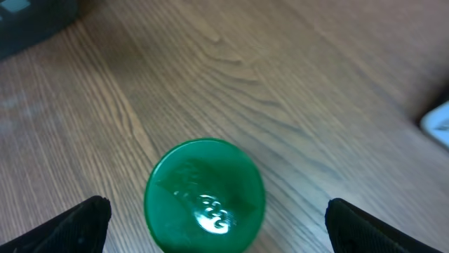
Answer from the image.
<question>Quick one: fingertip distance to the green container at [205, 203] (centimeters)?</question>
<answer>2.5 cm</answer>
